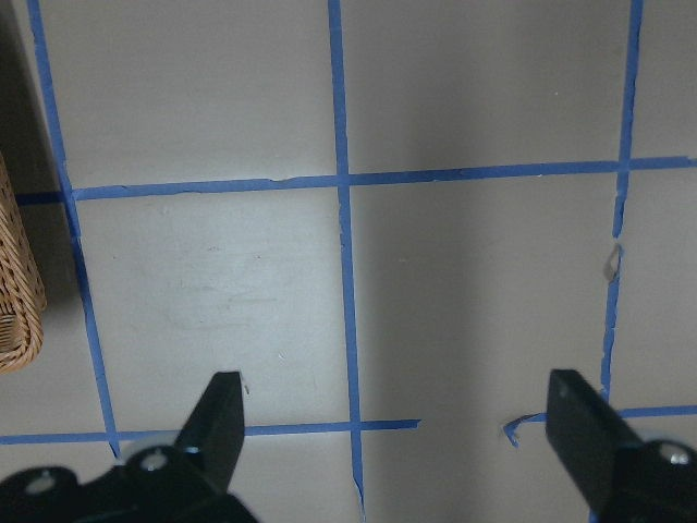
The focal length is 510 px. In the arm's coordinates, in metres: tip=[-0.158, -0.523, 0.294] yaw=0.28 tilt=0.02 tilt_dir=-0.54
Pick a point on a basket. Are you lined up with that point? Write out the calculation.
Basket: pixel (23, 294)
Spot straight below the gripper: (372, 229)
Offset right in the picture ≈ -0.274 m
Offset up in the picture ≈ -0.036 m
Picture right, in the arm's axes = (cos(yaw), sin(yaw)) = (cos(0.28), sin(0.28)) = (0.961, 0.276)
Picture up, in the arm's axes = (-sin(yaw), cos(yaw)) = (-0.276, 0.961)
Move = offset right × picture right + offset up × picture up = -0.274 × (0.961, 0.276) + (-0.036) × (-0.276, 0.961) = (-0.253, -0.110) m
New position = tip + move = (-0.158, -0.523) + (-0.253, -0.110) = (-0.411, -0.633) m
Distance to move = √((-0.253)² + (-0.110)²) = 0.276 m
Lined up (within 0.02 m)? 0.276 ≥ 0.02, so no
